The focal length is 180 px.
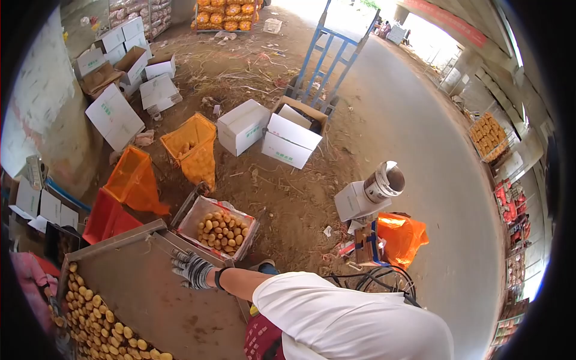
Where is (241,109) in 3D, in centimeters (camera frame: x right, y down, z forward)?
(-31.5, -55.6, 139.8)

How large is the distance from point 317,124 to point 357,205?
0.694 meters

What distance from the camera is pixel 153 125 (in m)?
1.541

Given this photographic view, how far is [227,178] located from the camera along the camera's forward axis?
1464mm

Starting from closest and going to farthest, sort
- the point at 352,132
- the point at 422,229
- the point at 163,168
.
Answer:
the point at 422,229 → the point at 163,168 → the point at 352,132

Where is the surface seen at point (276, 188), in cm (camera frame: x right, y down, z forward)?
(-2.8, 8.3, 150.2)

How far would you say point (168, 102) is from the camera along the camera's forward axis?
1607mm

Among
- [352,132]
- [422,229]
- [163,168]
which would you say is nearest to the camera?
[422,229]

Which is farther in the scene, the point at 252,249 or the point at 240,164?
the point at 240,164

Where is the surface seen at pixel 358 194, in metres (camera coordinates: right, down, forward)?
(0.589, 0.122, 1.296)

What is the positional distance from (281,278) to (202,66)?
2782 millimetres

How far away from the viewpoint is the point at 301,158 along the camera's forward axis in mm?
1476

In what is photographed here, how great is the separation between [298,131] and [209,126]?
60.3 cm

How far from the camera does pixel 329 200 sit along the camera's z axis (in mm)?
1549

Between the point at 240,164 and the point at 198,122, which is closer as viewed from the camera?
the point at 198,122

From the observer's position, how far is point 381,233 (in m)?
1.035

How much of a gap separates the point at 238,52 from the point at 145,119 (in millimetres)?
1788

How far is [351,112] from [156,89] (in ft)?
8.045

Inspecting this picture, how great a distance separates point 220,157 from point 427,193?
265.4 cm

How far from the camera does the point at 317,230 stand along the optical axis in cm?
140.7

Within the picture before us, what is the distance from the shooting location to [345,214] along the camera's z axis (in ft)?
4.540

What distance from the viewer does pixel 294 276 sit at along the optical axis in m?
0.262

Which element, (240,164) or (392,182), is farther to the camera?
(240,164)
